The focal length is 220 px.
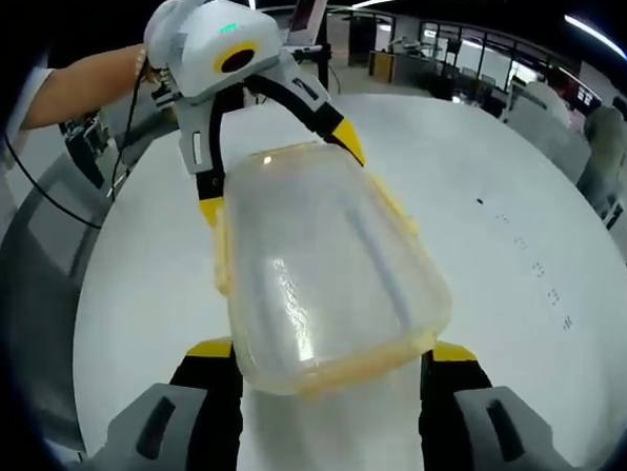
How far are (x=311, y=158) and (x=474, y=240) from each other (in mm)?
198

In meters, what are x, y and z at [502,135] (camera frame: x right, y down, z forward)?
(0.579, -0.324, 0.455)

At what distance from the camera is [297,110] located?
0.169m

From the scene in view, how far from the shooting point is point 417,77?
142.68 inches

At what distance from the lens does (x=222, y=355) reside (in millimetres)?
84

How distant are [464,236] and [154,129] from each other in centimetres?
189.5

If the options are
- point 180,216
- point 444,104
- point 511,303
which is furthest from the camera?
point 444,104

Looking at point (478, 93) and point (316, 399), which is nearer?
point (316, 399)

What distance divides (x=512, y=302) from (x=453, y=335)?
0.290 ft

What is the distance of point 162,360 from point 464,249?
1.035 feet

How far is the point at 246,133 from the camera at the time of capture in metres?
0.397

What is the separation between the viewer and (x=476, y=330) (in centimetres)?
14.3

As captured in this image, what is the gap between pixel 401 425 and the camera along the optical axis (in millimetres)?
105

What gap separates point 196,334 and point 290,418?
103mm

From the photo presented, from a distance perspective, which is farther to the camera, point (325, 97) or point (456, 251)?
point (456, 251)

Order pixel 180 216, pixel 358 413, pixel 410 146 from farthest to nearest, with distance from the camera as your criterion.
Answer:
pixel 410 146 > pixel 180 216 > pixel 358 413

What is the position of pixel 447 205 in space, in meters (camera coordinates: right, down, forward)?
(0.166, -0.038, 0.241)

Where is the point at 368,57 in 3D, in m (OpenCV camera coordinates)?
(1.244, -4.359, 4.027)

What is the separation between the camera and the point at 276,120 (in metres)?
0.429

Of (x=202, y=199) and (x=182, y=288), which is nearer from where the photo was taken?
(x=202, y=199)

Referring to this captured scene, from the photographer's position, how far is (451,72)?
3.078 m

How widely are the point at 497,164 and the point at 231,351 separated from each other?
507mm

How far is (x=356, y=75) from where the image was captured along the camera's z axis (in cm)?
424.2
